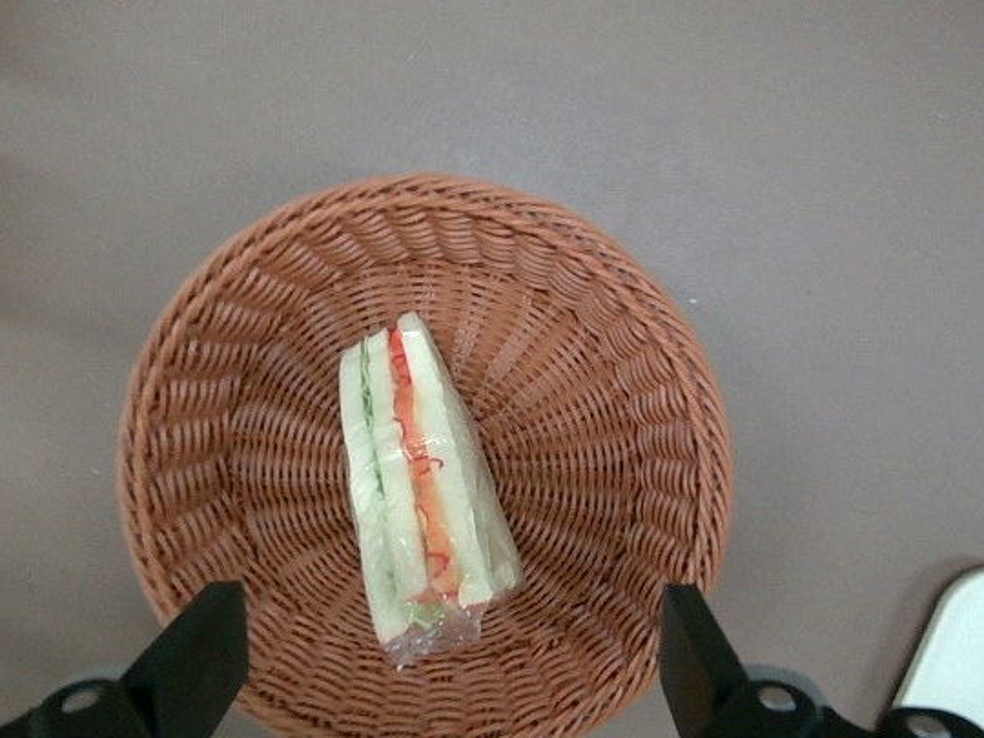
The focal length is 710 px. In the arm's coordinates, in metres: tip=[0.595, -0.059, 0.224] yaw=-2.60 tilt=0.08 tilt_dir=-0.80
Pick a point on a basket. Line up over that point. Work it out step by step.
Basket: at (582, 372)
Going straight down, the gripper lands at: (493, 434)
Gap right in the picture ≈ 0.047 m
Gap up in the picture ≈ 0.031 m
Picture right, in the arm's axes = (cos(yaw), sin(yaw)) = (cos(-2.60), sin(-2.60)) = (-0.857, -0.516)
Picture up, in the arm's axes = (-sin(yaw), cos(yaw)) = (0.516, -0.857)
Move = gap right × picture right + gap up × picture up = 0.047 × (-0.857, -0.516) + 0.031 × (0.516, -0.857) = (-0.024, -0.051) m
Goal = tip + move = (0.595, -0.059) + (-0.024, -0.051) = (0.571, -0.110) m
Distance to move = √((-0.024)² + (-0.051)²) = 0.056 m
Lined up before the move (within 0.02 m)? 0.056 ≥ 0.02, so no
